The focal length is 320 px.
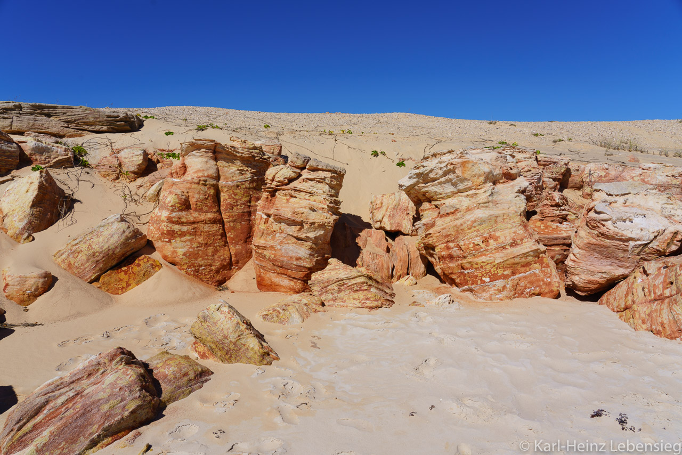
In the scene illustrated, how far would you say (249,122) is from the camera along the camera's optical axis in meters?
20.6

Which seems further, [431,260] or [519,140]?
[519,140]

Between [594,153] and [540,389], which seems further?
[594,153]

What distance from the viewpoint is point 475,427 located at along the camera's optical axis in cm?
273

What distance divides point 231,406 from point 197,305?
3113mm

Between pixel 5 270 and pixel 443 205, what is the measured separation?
7924 mm

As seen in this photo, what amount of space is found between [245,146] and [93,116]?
24.4 ft

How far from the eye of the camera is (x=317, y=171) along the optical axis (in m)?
6.74

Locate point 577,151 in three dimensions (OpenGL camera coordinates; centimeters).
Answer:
(1139, 369, -1545)

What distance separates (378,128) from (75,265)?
61.2ft

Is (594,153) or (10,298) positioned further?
(594,153)

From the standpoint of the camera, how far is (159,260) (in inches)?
246

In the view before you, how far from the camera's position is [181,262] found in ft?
20.8

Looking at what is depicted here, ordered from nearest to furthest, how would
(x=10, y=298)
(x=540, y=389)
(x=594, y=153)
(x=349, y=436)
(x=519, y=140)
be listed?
(x=349, y=436), (x=540, y=389), (x=10, y=298), (x=594, y=153), (x=519, y=140)

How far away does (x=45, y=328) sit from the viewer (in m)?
4.66

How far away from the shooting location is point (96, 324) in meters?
4.99

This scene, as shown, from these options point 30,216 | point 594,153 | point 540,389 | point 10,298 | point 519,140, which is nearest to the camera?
point 540,389

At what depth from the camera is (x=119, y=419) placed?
2711 mm

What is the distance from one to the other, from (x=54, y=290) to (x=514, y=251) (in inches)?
311

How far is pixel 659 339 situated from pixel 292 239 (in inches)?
221

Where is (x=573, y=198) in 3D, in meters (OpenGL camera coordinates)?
(5.73, 0.70, -7.89)

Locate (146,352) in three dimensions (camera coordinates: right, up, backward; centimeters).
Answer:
(-251, -161, -412)

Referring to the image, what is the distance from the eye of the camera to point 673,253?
16.0 ft
